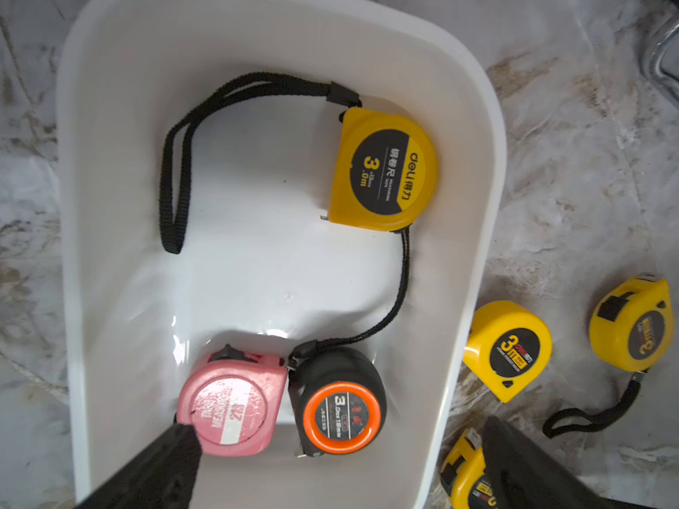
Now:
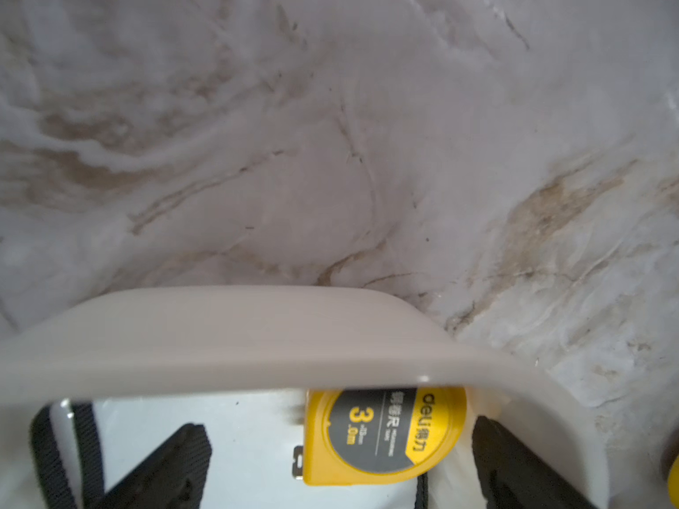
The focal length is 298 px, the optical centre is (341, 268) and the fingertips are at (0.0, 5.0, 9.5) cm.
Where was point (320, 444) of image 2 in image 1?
[344, 182]
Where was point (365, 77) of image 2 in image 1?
out of view
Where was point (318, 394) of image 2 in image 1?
[345, 139]
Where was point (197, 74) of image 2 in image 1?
out of view
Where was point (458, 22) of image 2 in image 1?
out of view
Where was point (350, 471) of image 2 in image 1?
[360, 209]
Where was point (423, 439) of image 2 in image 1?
[409, 190]
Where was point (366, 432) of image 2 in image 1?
[373, 178]
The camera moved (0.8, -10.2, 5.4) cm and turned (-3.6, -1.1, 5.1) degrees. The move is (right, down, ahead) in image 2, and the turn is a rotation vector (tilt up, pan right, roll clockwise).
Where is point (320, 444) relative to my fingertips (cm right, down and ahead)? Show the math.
Match in image 1: (344, 182)
Lens distortion: small
Without the rotation = (344, 182) rotated by (3.6, 1.1, -5.1) degrees = (341, 161)
Parallax in y = 161 − 444 = -283 px
Pixels from centre = 161 − 268 = -107 px
Depth = (focal length × move down − pixels from centre × move ahead) / parallax = (298 × (-10.2) − (-107) × 5.4) / (-283) = (-3039.6 − (-577.8)) / (-283) = -2461.8 / (-283) = 8.7 cm
Right of the camera ≈ -0.6 cm
Down from the camera ≈ 4.8 cm
Offset = (right, down, depth) − fingertips = (-0.6, 4.8, 8.7) − (0.0, 5.0, 9.5) = (-0.6, -0.2, -0.8) cm
Between the fingers? yes
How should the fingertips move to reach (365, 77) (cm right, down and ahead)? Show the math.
Match in image 1: out of view, so can't triangulate
Depth ≈ 9.1 cm
Right of the camera ≈ 0.7 cm
Down from the camera ≈ -5.5 cm
Offset = (right, down, depth) − fingertips = (0.7, -5.5, 9.1) − (0.0, 5.0, 9.5) = (0.7, -10.5, -0.4) cm
Between the fingers? no
